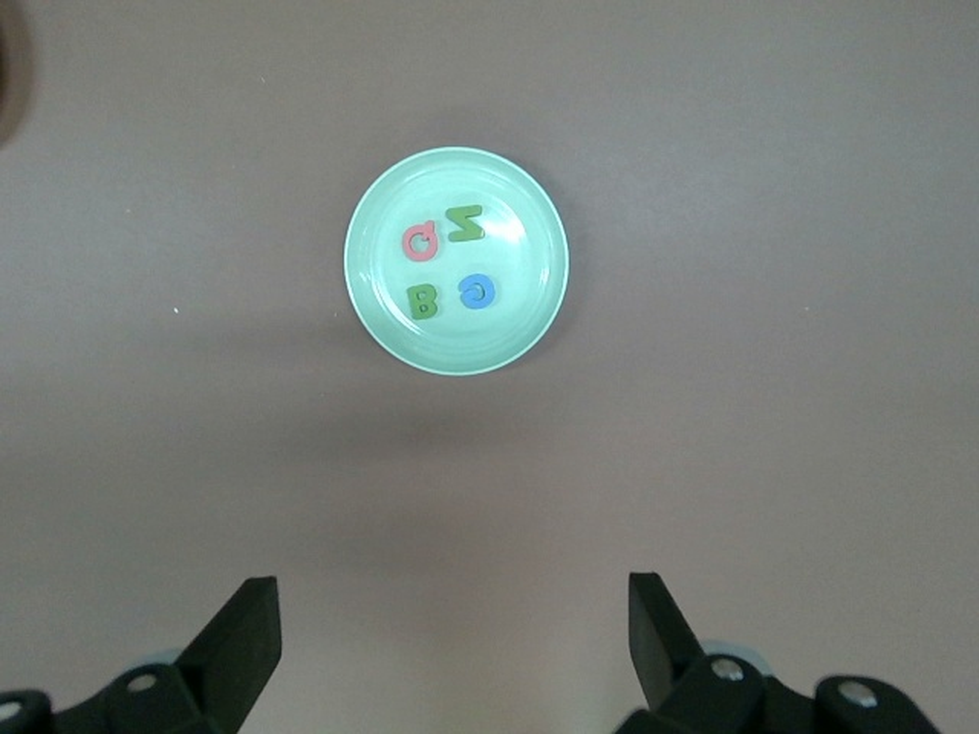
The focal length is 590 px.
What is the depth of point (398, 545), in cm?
60.2
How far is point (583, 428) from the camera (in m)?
0.564
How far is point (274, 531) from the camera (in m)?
0.609
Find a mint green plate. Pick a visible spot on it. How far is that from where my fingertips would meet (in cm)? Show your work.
Where the fingertips would meet: at (454, 584), depth ≈ 16.4 cm
Mint green plate: at (456, 243), depth ≈ 53.7 cm
Forward = object depth − fingertip depth = 53.7 − 16.4 = 37.3 cm
Right of the fingertips ≈ -2.2 cm
Down from the fingertips ≈ -17.4 cm
Total distance = √(forward² + right² + down²) = √(37.3² + (-2.2)² + (-17.4)²) = 41.2 cm
